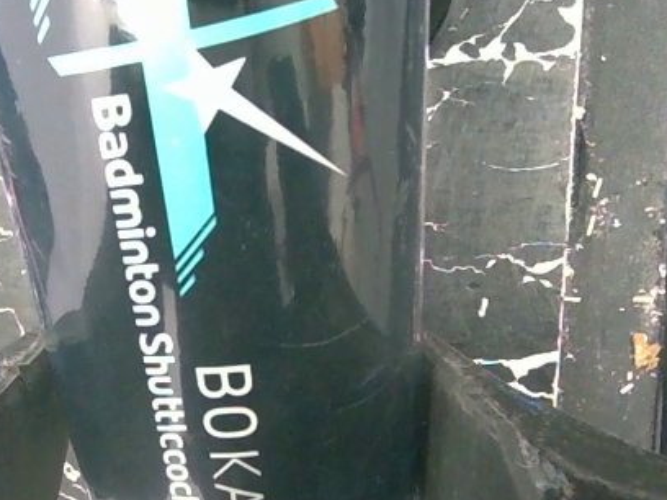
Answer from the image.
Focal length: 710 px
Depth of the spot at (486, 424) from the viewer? About 10.2 cm from the camera.
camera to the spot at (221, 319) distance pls I'd say 9.1 cm.
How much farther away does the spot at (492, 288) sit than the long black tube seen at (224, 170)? Looks like 18.8 cm.
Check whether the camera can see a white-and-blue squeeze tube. Nope.
